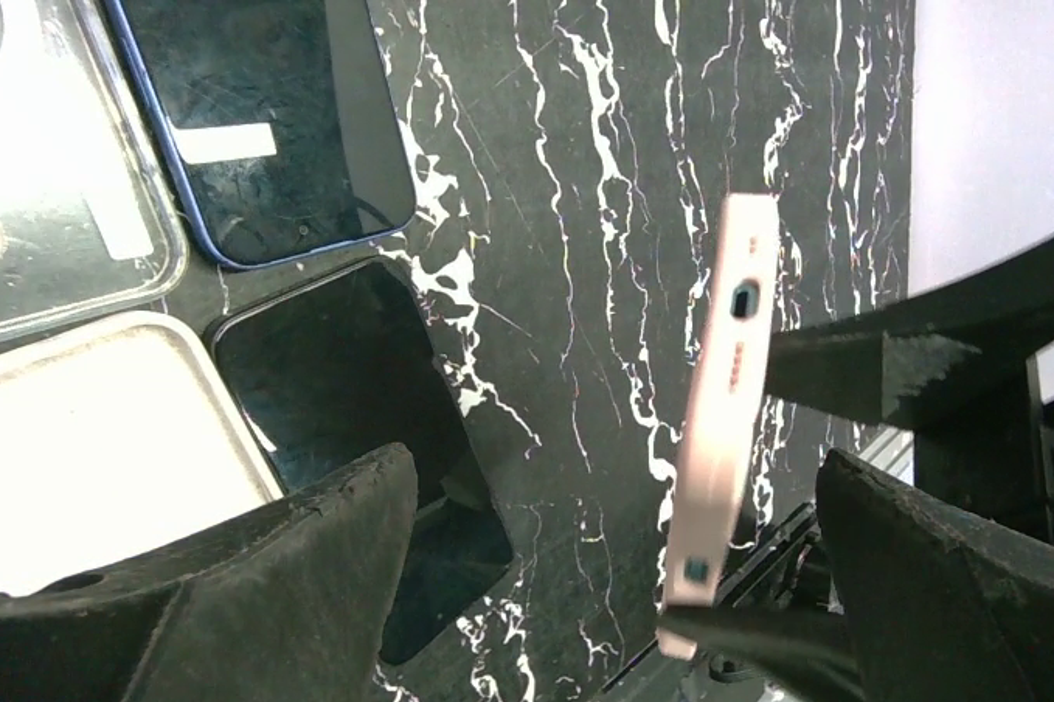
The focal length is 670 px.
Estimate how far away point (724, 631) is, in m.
0.160
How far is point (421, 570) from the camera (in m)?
0.264
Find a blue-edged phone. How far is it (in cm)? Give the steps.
Position in the image: (258, 125)
Edge pixels: (158, 141), (385, 81)
Size in the image = √((385 - 158)² + (141 - 81)²) = 235 px
True size ≈ 7.1 cm
Depth = focal length × true size / size in the image = 670 × 7.1 / 235 = 20.2 cm
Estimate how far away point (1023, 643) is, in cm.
7.1
